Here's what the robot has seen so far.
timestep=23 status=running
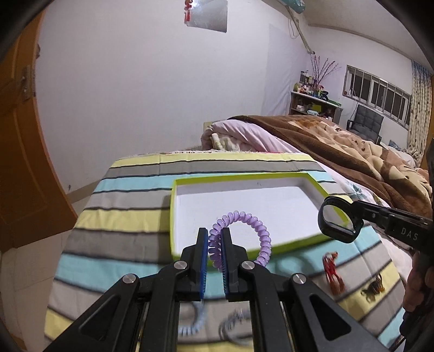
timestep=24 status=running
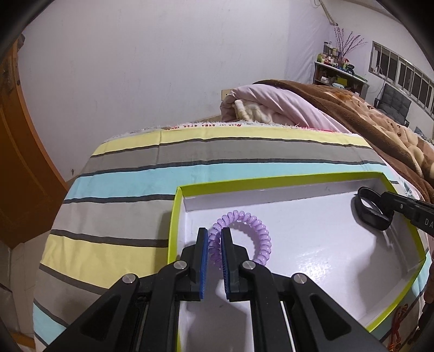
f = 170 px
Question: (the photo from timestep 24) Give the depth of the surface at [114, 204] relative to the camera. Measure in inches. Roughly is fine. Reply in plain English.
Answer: Depth: 7 inches.

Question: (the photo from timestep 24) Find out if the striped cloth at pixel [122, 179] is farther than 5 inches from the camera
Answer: yes

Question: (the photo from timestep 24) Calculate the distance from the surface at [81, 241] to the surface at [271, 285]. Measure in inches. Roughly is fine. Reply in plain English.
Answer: Somewhere around 7 inches.

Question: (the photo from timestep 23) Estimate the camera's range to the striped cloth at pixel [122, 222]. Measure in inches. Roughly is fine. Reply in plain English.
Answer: 9 inches.

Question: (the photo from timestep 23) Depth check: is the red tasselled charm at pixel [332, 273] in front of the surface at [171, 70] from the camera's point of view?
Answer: yes

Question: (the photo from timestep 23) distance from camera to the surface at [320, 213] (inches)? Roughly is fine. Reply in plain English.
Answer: It's about 6 inches away.

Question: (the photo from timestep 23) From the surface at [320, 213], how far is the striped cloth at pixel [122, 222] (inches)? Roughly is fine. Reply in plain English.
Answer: 11 inches

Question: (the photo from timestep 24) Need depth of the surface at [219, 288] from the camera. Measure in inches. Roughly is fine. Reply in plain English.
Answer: 4 inches, roughly.

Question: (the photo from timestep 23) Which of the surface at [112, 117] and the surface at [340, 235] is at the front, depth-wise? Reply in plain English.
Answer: The surface at [340, 235], it seems.

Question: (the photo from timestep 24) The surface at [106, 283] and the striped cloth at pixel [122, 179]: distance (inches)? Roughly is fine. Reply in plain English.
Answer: 5 inches

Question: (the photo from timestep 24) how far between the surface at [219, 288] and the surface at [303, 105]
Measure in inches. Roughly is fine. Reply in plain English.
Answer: Roughly 20 inches.

